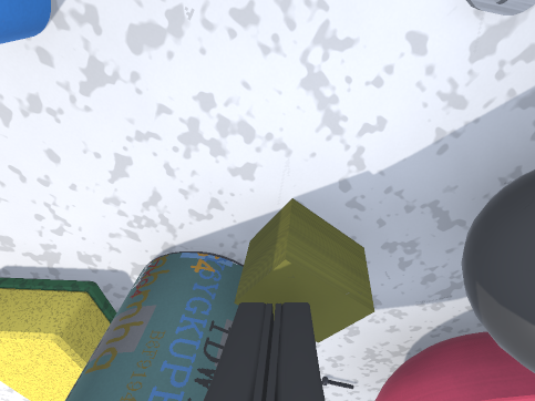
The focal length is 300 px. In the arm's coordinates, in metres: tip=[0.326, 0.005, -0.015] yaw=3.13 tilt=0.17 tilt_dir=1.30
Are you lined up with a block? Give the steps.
Block: pixel (308, 269)
Where the gripper would land: (278, 295)
Error right in the image ≈ 0.010 m
Error up in the image ≈ 0.012 m
Image right, in the arm's axes = (cos(yaw), sin(yaw)) = (cos(3.13), sin(3.13)) = (-1.000, 0.012)
Image up, in the arm's axes = (-sin(yaw), cos(yaw)) = (-0.012, -1.000)
Move = error right × image right + error up × image up = 0.010 × (-1.000, 0.012) + 0.012 × (-0.012, -1.000) = (-0.010, -0.012) m
Target = tip + move = (0.326, 0.005) + (-0.010, -0.012) = (0.316, -0.007) m
Distance to move = √((-0.010)² + (-0.012)²) = 0.016 m
Lined up (within 0.02 m)? 0.016 < 0.02, so yes
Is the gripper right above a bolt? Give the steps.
Bolt: pixel (336, 382)
Where the gripper would land: (278, 295)
Error right in the image ≈ 0.031 m
Error up in the image ≈ -0.138 m
Image right, in the arm's axes = (cos(yaw), sin(yaw)) = (cos(3.13), sin(3.13)) = (-1.000, 0.012)
Image up, in the arm's axes = (-sin(yaw), cos(yaw)) = (-0.012, -1.000)
Move = error right × image right + error up × image up = 0.031 × (-1.000, 0.012) + (-0.138) × (-0.012, -1.000) = (-0.029, 0.138) m
Target = tip + move = (0.326, 0.005) + (-0.029, 0.138) = (0.297, 0.143) m
Distance to move = √((-0.029)² + 0.138²) = 0.141 m
Lined up (within 0.02 m)? 0.141 ≥ 0.02, so no
